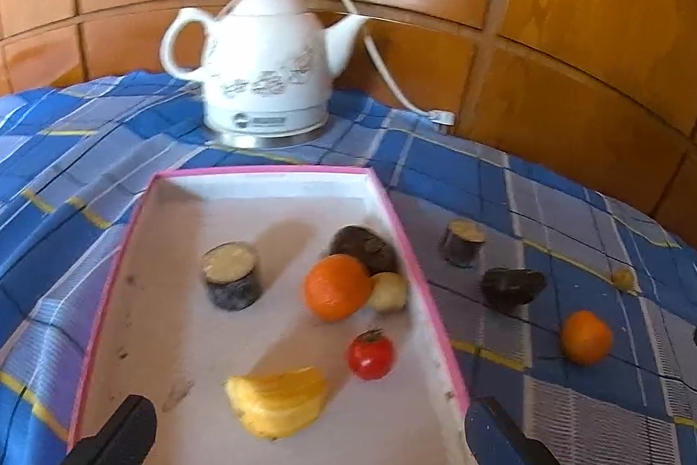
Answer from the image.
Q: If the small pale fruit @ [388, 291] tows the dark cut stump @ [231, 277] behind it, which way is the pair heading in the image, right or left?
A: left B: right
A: B
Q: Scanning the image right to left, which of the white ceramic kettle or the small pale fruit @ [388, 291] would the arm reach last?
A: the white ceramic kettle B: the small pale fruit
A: A
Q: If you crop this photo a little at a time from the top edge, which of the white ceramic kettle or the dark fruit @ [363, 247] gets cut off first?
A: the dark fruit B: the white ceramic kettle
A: B
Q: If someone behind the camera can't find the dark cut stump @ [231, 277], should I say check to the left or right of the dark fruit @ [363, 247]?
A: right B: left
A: B
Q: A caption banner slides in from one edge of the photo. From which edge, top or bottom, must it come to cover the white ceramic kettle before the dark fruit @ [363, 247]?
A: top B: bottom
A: A
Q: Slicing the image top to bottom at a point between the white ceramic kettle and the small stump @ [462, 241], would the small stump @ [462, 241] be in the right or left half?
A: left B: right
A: B
